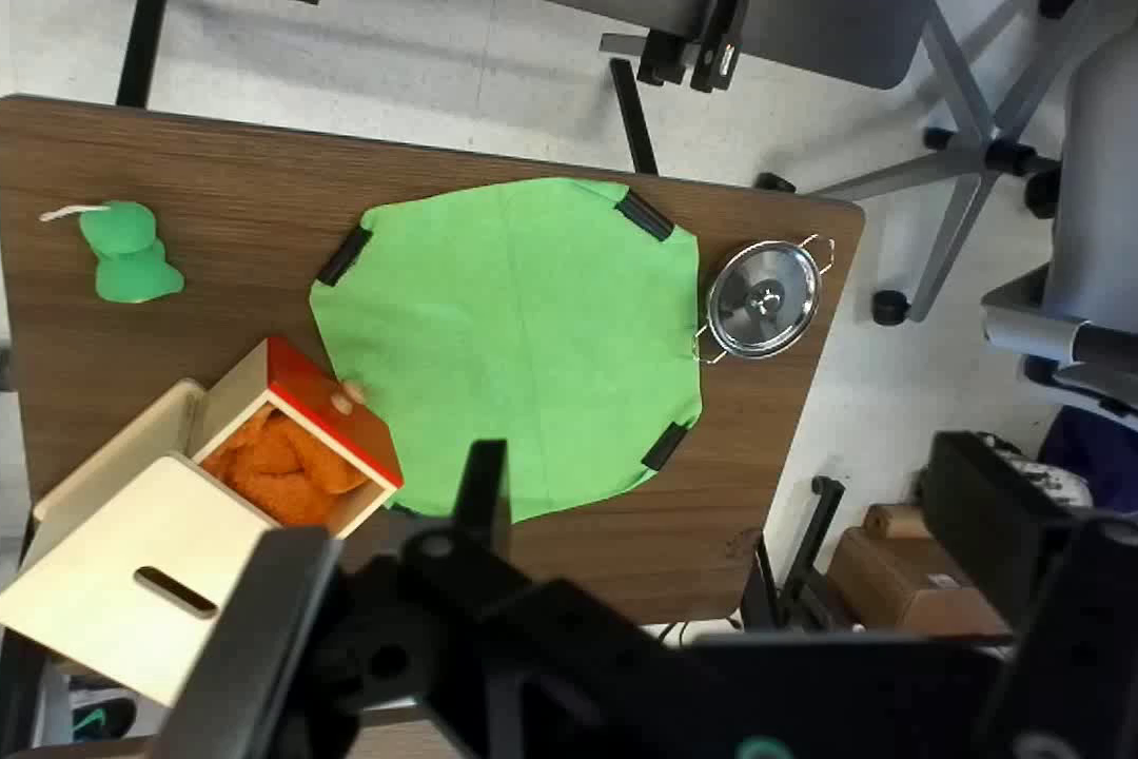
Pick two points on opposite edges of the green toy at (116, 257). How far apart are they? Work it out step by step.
Real size: about 6.4 cm
Opposite edges: (92, 205), (137, 303)
Size in the image = sqrt((137 - 92)^2 + (303 - 205)^2) = 108 px
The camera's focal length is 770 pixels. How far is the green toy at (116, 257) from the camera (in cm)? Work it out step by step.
Depth = focal length * real size / size in the image = 770 * 6.4 / 108 = 45.6 cm
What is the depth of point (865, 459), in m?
1.834
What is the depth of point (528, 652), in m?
0.088
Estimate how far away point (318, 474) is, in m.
0.534
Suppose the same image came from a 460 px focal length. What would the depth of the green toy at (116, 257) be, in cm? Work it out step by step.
Depth = focal length * real size / size in the image = 460 * 6.4 / 108 = 27.3 cm
